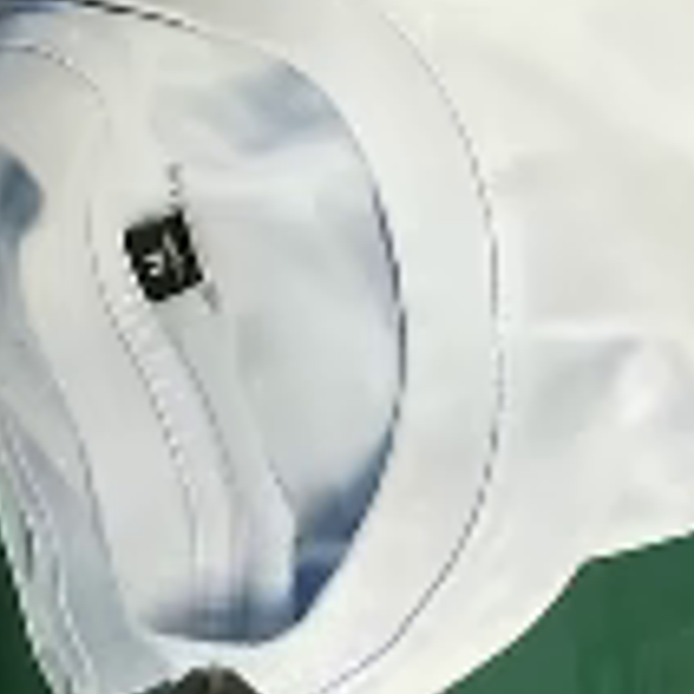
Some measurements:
1. Tell me how far into the scene the point at (x=540, y=625) sits, measured from the camera.
17 inches
2. Check whether the distance from the camera to the point at (x=657, y=605) exceeds 10 inches. (Y/N)
Y
3. Give me the depth of the point at (x=690, y=592).
17 inches
4. I'm checking: the point at (x=638, y=585) further than 40 inches from the camera? (Y/N)
N
